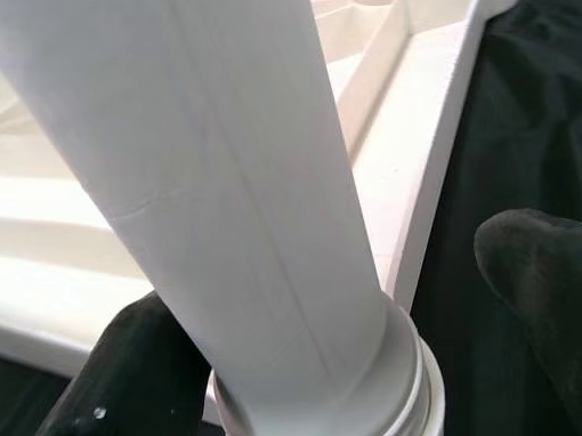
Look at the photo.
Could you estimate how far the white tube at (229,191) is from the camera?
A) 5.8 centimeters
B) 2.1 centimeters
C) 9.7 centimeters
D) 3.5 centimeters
A)

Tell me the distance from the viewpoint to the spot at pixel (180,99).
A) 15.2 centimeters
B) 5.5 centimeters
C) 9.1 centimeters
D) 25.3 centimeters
B)

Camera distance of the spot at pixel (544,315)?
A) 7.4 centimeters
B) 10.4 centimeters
A)

